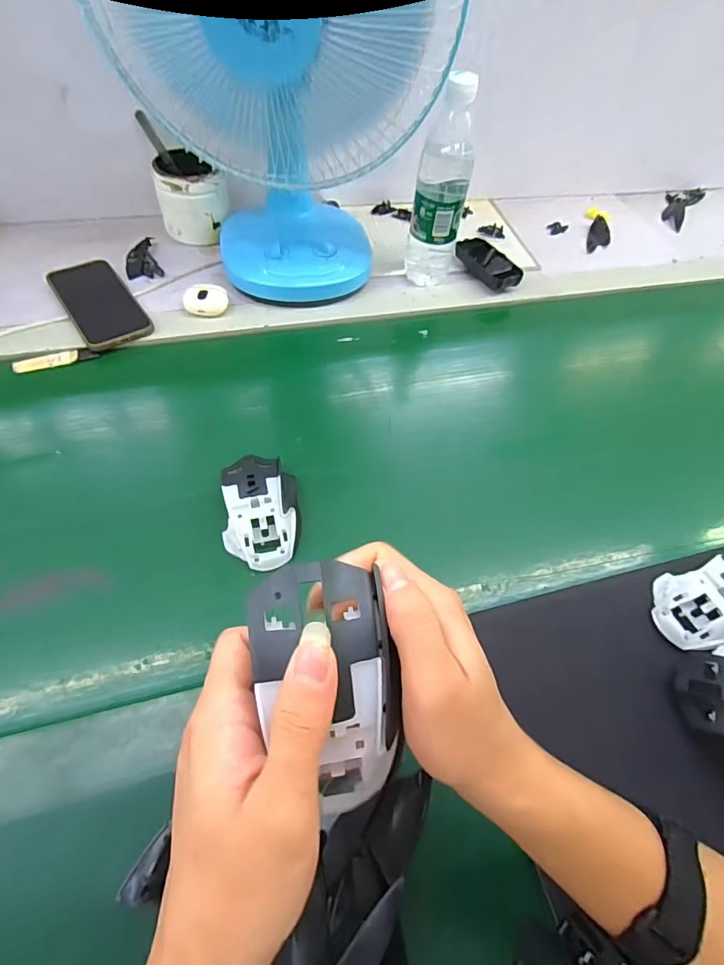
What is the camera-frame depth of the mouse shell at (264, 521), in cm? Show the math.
Opposite edges: (261, 457), (261, 573)
Real span parallel to the image plane ≈ 10.4 cm
Span in pixels = 573 - 457 = 116 px
Focal length ≈ 470 px
Depth = focal length × real span / span in pixels = 470 × 10.4 / 116 = 42.1 cm
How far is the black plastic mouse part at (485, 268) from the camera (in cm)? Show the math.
Opposite edges: (458, 241), (516, 287)
Real span parallel to the image plane ≈ 10.6 cm
Span in pixels = √((516 - 458)² + (287 - 241)²) = 74 px
Depth = focal length × real span / span in pixels = 470 × 10.6 / 74 = 67.3 cm
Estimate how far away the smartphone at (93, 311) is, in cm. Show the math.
Opposite edges: (77, 265), (124, 343)
Real span parallel to the image plane ≈ 11.2 cm
Span in pixels = √((124 - 77)² + (343 - 265)²) = 91 px
Depth = focal length × real span / span in pixels = 470 × 11.2 / 91 = 57.8 cm
